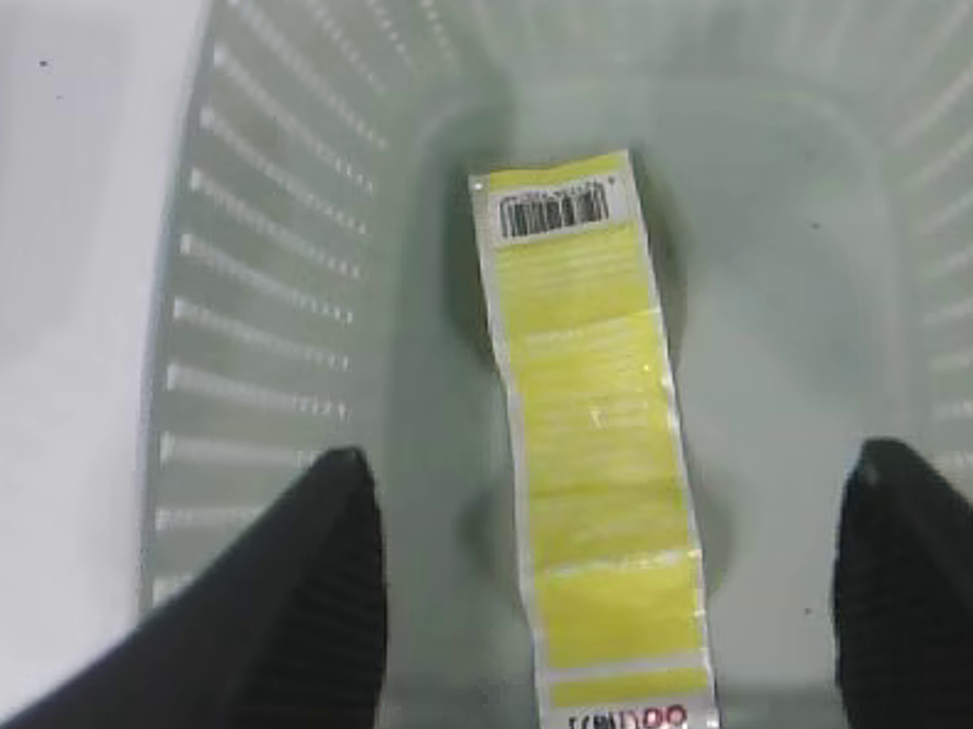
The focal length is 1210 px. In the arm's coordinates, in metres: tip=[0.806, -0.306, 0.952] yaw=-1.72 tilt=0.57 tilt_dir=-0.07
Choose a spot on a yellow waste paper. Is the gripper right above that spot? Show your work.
Yellow waste paper: at (604, 525)
Going straight down, the gripper lands at: (621, 434)
Error right in the image: about -0.004 m
Error up in the image: about -0.019 m
Image right, in the arm's axes = (cos(yaw), sin(yaw)) = (cos(-1.72), sin(-1.72)) = (-0.149, -0.989)
Image up, in the arm's axes = (-sin(yaw), cos(yaw)) = (0.989, -0.149)
Move = error right * image right + error up * image up = -0.004 * (-0.149, -0.989) + (-0.019) * (0.989, -0.149) = (-0.018, 0.007) m
Goal = tip + move = (0.806, -0.306) + (-0.018, 0.007) = (0.788, -0.299) m
Distance to move = sqrt((-0.018)^2 + 0.007^2) = 0.019 m
Lined up (within 0.02 m)? 0.019 < 0.02, so yes
